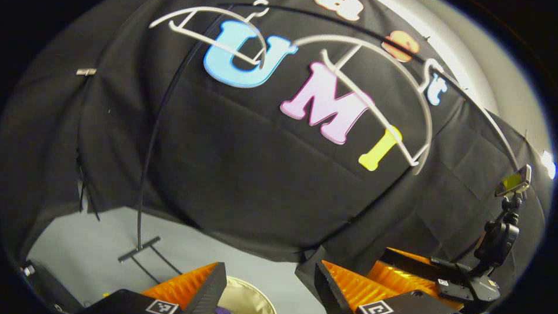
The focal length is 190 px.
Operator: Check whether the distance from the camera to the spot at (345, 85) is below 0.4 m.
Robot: No.
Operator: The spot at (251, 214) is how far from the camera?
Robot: 0.910 m.
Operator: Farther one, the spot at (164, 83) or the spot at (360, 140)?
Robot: The spot at (360, 140).
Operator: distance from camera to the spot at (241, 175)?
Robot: 0.817 m.
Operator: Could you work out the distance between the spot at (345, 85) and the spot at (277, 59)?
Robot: 0.301 m.
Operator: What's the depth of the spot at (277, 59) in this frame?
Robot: 0.641 m.
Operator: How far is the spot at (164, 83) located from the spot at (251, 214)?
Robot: 0.815 m.
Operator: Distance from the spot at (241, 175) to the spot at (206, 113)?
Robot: 0.343 m.
